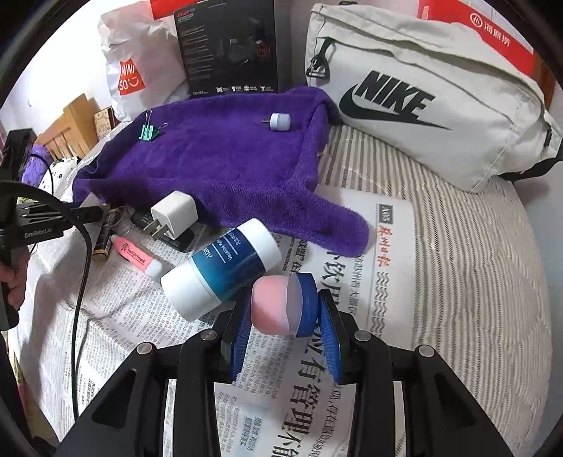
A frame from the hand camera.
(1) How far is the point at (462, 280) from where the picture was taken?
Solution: 0.140 meters
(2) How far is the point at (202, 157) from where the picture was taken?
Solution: 0.232 meters
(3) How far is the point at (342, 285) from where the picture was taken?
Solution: 0.144 meters
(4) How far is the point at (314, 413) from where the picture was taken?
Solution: 0.095 meters
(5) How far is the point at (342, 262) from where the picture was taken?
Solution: 0.154 meters
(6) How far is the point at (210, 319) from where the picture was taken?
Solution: 0.135 meters
